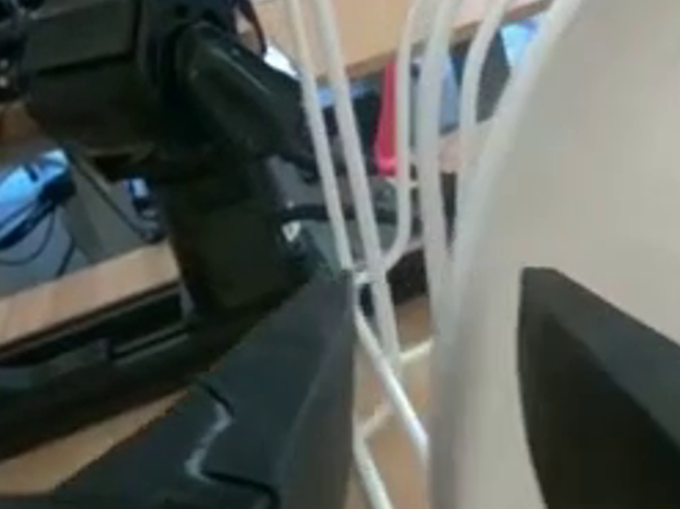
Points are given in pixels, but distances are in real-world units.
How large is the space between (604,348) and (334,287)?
30 millimetres

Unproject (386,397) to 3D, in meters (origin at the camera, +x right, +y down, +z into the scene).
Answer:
(0.017, 0.049, 0.321)

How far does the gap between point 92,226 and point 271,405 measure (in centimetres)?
171.9

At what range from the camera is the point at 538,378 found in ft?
0.316

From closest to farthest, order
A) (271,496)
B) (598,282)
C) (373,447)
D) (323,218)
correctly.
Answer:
(271,496) → (598,282) → (373,447) → (323,218)

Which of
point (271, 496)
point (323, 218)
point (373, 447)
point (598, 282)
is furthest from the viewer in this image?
point (323, 218)

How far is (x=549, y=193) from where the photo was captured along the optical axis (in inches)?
4.67

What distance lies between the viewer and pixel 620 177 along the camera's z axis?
0.412 feet

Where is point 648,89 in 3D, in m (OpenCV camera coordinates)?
(0.044, -0.024, 0.124)

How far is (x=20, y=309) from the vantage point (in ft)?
1.690

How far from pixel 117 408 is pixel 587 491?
0.320 m

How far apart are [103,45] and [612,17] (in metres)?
0.246

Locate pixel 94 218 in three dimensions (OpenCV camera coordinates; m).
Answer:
(-0.465, -0.072, 1.718)

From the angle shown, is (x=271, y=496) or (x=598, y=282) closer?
(x=271, y=496)

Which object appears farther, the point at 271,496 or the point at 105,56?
the point at 105,56

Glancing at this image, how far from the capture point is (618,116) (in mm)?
123

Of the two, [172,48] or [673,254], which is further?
[172,48]

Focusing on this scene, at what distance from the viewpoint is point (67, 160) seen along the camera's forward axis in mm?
1678

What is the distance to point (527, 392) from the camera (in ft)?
0.335

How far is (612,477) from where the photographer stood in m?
0.076

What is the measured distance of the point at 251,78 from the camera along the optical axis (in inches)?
13.55

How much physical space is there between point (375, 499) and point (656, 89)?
0.188 meters

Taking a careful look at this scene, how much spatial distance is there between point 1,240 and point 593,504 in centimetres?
180.9
